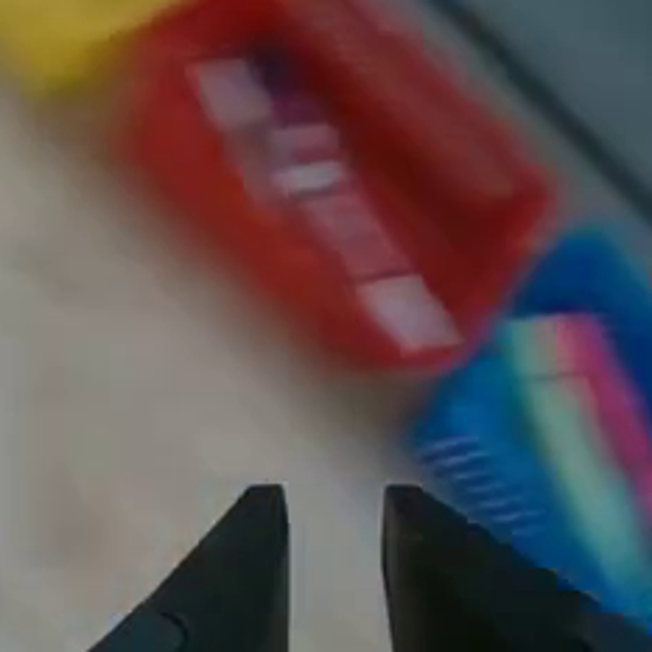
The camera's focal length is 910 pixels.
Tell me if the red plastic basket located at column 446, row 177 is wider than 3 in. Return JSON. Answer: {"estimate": true}
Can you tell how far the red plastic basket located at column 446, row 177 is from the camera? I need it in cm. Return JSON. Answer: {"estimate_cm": 38.3}
